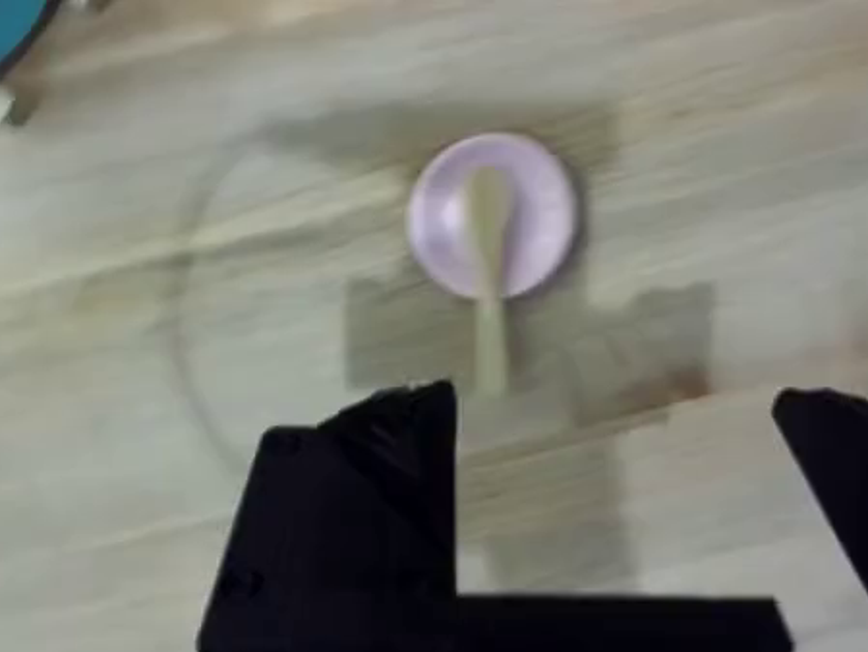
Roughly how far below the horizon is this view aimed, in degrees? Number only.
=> 82
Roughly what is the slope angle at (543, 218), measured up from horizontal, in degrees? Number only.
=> 6
